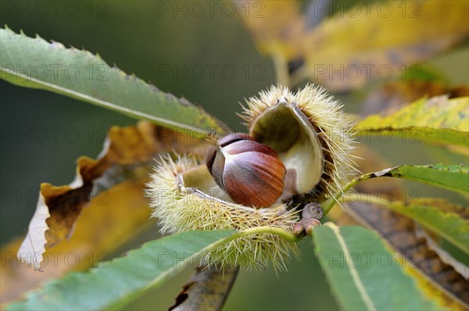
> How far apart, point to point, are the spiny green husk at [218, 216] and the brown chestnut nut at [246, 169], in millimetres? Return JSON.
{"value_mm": 18}
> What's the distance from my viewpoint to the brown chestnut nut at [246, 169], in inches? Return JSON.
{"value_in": 10.0}
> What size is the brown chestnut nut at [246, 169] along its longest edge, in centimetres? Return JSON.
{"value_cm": 2.8}
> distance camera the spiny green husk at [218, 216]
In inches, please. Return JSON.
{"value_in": 9.7}
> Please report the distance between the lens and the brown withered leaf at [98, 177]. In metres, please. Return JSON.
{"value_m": 0.301}
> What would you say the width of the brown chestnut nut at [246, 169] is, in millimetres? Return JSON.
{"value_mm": 20}
